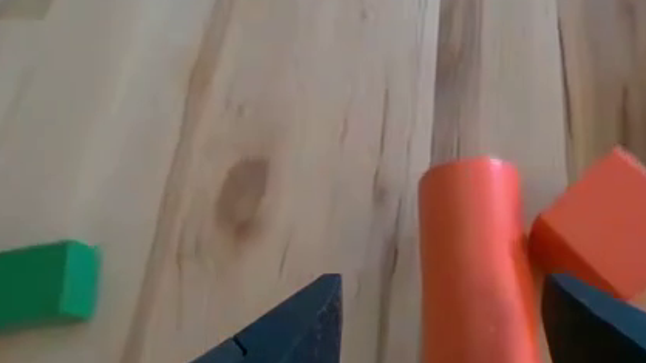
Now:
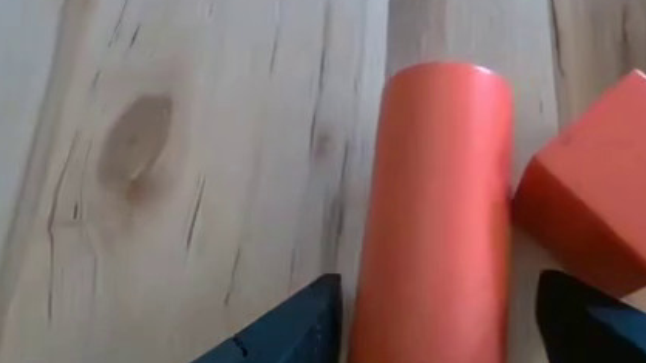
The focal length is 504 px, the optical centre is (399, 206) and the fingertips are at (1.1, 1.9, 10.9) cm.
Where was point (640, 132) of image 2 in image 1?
[617, 195]
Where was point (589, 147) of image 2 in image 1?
[578, 208]
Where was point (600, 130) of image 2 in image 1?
[586, 195]
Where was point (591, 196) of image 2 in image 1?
[578, 245]
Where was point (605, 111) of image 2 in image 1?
[590, 181]
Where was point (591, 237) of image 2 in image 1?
[581, 274]
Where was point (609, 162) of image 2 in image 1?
[593, 219]
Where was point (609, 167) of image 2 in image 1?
[592, 222]
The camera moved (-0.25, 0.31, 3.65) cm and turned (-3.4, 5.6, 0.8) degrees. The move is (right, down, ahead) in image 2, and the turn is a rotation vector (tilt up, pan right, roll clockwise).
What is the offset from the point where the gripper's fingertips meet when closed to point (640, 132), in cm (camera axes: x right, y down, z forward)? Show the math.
Match in image 1: (617, 195)
Lens distortion: small
Without the rotation = (617, 195) rotated by (3.4, -5.6, -0.8) degrees = (561, 163)
Parallax in x = 561 − 640 = -79 px
Pixels from centre = 561 − 399 = 162 px
Depth = (focal length × move right − pixels from centre × move ahead) ÷ parallax = (504 × (-0.25) − 162 × 3.65) ÷ (-79) = (-126 − 591.3) ÷ (-79) = -717.3 ÷ (-79) = 9.1 cm
Right of the camera = (x − centre x) × depth ÷ focal length = (640 − 399) × 9.1 ÷ 504 = 4.4 cm
Down from the camera = (y − centre y) × depth ÷ focal length = (132 − 206) × 9.1 ÷ 504 = -1.3 cm
Offset = (right, down, depth) − fingertips = (4.4, -1.3, 9.1) − (1.1, 1.9, 10.9) = (3.3, -3.2, -1.8) cm
If I closed now, would that point be between the fingertips? no
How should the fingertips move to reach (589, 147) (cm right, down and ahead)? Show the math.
Match in image 1: (578, 208)
Lens distortion: small
Without the rotation = (578, 208) rotated by (3.4, -5.6, -0.8) degrees = (524, 176)
Parallax in x = 524 − 589 = -65 px
Pixels from centre = 524 − 399 = 125 px
Depth = (focal length × move right − pixels from centre × move ahead) ÷ parallax = (504 × (-0.25) − 125 × 3.65) ÷ (-65) = (-126 − 456.25) ÷ (-65) = -582.25 ÷ (-65) = 9.0 cm
Right of the camera = (x − centre x) × depth ÷ focal length = (589 − 399) × 9.0 ÷ 504 = 3.4 cm
Down from the camera = (y − centre y) × depth ÷ focal length = (147 − 206) × 9.0 ÷ 504 = -1.1 cm
Offset = (right, down, depth) − fingertips = (3.4, -1.1, 9.0) − (1.1, 1.9, 10.9) = (2.3, -3.0, -1.9) cm
If I closed now, would that point be between the fingertips? no
